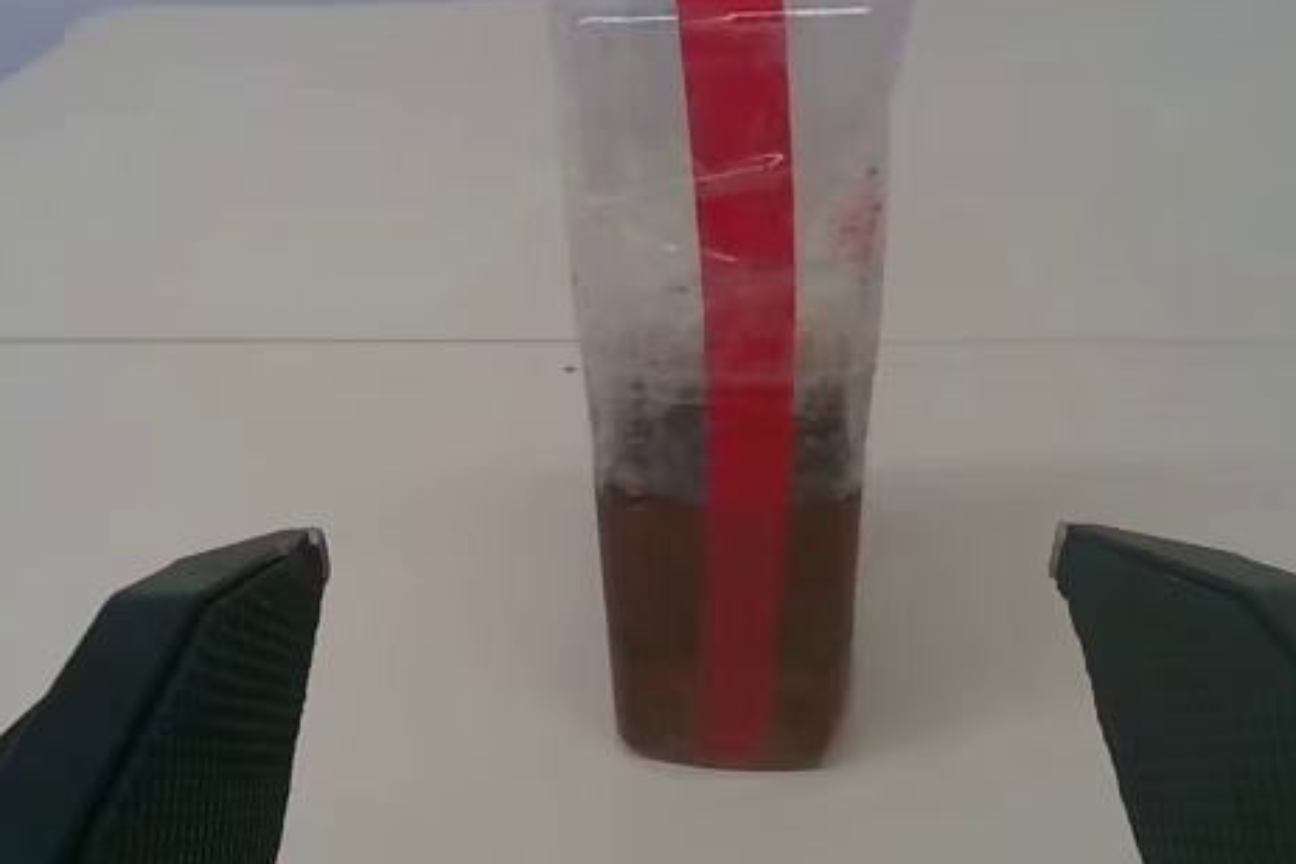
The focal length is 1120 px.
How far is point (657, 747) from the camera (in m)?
0.199
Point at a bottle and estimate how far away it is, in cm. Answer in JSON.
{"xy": [730, 9], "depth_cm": 13.1}
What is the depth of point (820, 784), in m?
0.193
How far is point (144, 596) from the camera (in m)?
0.078
